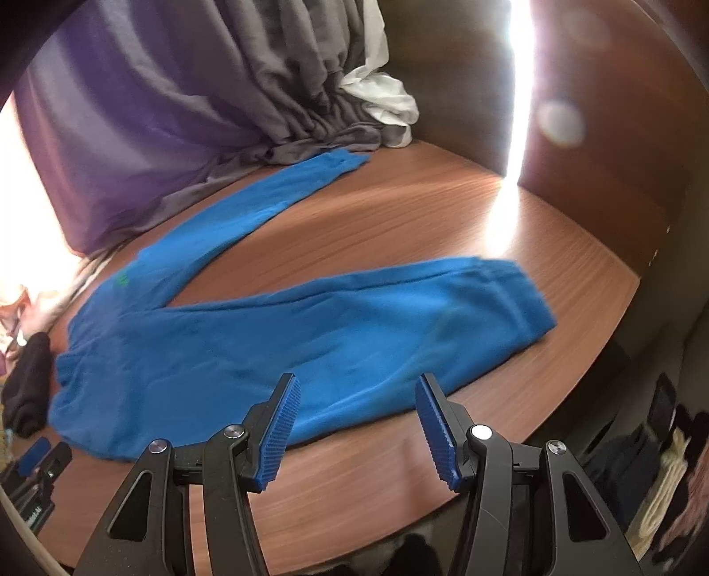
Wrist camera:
between the spot at pixel (484, 238) and the spot at pixel (350, 481) which is further from camera

Farther: the spot at pixel (484, 238)

between the spot at pixel (337, 189) and the spot at pixel (192, 489) which is further from camera

Farther: the spot at pixel (337, 189)

between the spot at pixel (561, 383) and the spot at pixel (474, 244) which is further from camera

Farther: the spot at pixel (474, 244)

In this picture, how far from the camera is the spot at pixel (337, 468), in meters?

Somewhere near 0.158 m.

Not the pixel distance, the real one: how far is the spot at pixel (474, 244) from the spot at pixel (484, 238), in meters?

Somewhere around 0.019 m.

